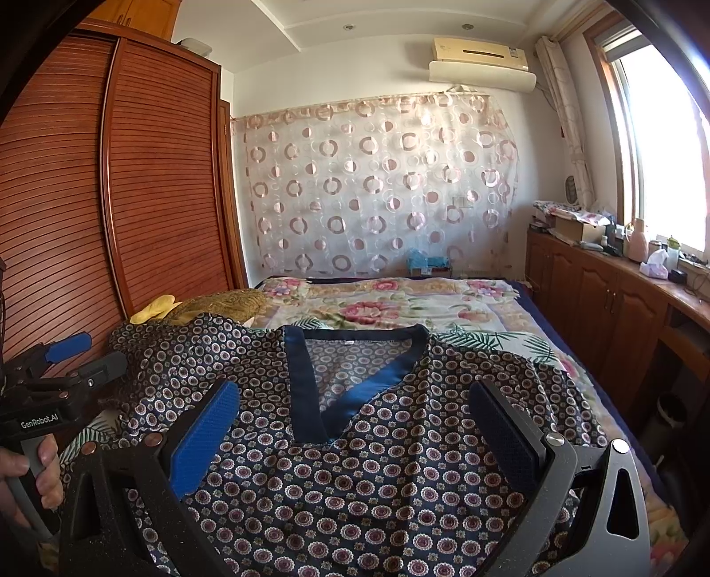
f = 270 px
In three-dimensional space, how far apart are point 232,474 and point 504,237 in m? No need to be exact.
2.3

Which is further into the scene, point 294,375 or point 308,173?
point 308,173

Judging from the image, how far is point 319,386 from point 350,69 in m? No need to be exact.
2.4

How far does point 319,159 sit from point 294,375 in m? No need to be exact.
2.0

